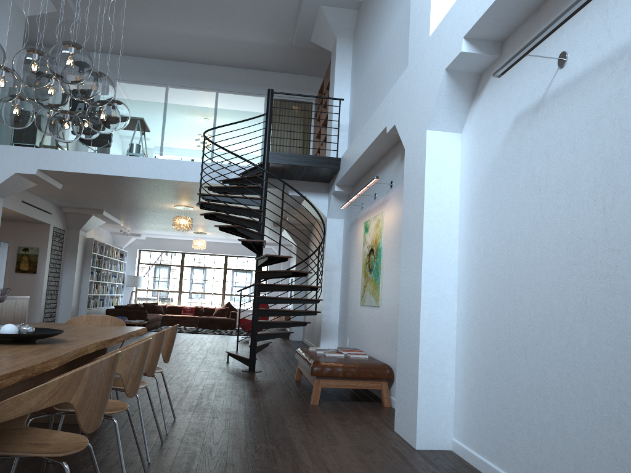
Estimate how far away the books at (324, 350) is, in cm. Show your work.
Edge pixels: (316, 352), (336, 350)
Real size ~ 25.7 cm
Apparent size = sqrt((336 - 316)**2 + (352 - 350)**2) = 20 px
Focal length ~ 550 px
Depth = focal length * real size / apparent size = 550 * 25.7 / 20 = 706.8 cm
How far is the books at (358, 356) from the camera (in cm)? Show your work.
Edge pixels: (346, 356), (368, 355)
Real size ~ 26.0 cm
Apparent size = sqrt((368 - 346)**2 + (356 - 355)**2) = 22 px
Depth = focal length * real size / apparent size = 550 * 26.0 / 22 = 650.0 cm
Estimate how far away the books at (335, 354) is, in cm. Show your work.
Edge pixels: (323, 354), (344, 354)
Real size ~ 24.9 cm
Apparent size = 344 - 323 = 21 px
Depth = focal length * real size / apparent size = 550 * 24.9 / 21 = 652.1 cm
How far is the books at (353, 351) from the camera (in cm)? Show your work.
Edge pixels: (338, 350), (364, 352)
Real size ~ 32.7 cm
Apparent size = sqrt((364 - 338)**2 + (352 - 350)**2) = 26 px
Depth = focal length * real size / apparent size = 550 * 32.7 / 26 = 691.7 cm
